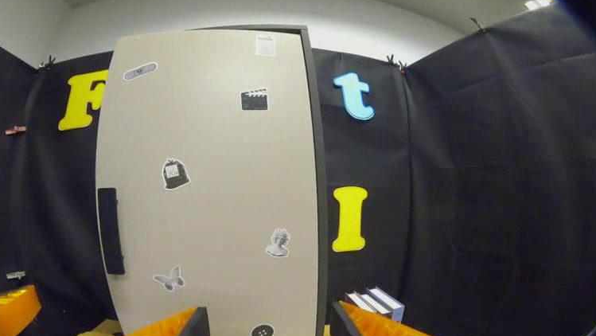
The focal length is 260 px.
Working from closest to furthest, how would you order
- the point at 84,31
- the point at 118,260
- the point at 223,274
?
the point at 118,260, the point at 223,274, the point at 84,31

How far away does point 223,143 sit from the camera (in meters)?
0.36

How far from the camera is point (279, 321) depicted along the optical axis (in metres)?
0.36

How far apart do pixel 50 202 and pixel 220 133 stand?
2.417 feet

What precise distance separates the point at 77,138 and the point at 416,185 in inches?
57.62

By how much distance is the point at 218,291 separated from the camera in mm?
324

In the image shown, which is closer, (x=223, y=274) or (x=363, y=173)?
(x=223, y=274)

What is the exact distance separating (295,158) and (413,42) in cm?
161.1

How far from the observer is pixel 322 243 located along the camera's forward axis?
0.40 meters

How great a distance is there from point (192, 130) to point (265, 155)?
0.12m

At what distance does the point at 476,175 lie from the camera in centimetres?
84.5

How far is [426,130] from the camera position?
1139 millimetres

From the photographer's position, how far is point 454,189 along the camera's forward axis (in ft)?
3.13

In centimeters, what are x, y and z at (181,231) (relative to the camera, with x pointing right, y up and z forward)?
(-16.2, -9.9, 31.7)

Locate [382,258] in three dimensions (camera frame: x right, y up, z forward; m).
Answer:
(0.418, -0.474, 1.100)

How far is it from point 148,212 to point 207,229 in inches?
3.52

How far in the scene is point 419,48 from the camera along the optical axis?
1412 millimetres

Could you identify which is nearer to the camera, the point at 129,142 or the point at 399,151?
the point at 129,142

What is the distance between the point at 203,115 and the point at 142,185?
5.70 inches

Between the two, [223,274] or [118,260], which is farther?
[223,274]

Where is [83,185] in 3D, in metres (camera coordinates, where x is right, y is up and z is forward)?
(-0.713, -0.047, 0.628)

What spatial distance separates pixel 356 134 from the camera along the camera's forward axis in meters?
1.14

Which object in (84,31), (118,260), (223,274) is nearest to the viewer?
(118,260)
